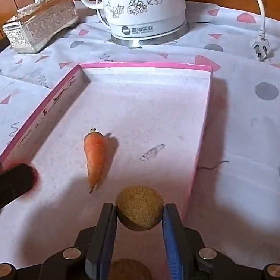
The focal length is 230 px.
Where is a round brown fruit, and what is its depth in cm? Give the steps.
Location: (140, 208)
Endpoints: (116, 208), (163, 208)
Size in the image = 163 - 116 = 47 px
Real size ≈ 2.4 cm
Depth = focal length * real size / size in the image = 230 * 2.4 / 47 = 11.7 cm
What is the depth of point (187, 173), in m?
0.193
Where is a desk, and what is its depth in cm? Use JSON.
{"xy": [274, 119], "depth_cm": 21.5}
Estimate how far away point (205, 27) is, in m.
0.385
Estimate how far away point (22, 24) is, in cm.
41.3
